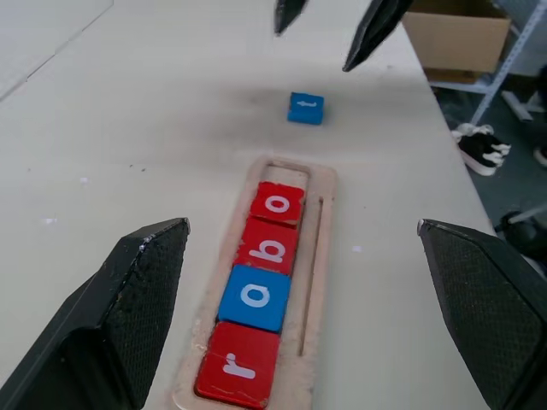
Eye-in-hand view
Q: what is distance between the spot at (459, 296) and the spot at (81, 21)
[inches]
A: 19.7 in
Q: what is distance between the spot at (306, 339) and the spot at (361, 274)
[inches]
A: 2.1 in
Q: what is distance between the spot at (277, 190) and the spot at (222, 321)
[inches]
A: 3.7 in
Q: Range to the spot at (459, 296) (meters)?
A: 0.081 m
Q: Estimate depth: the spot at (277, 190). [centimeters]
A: 22.3 cm
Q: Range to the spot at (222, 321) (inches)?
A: 6.4 in
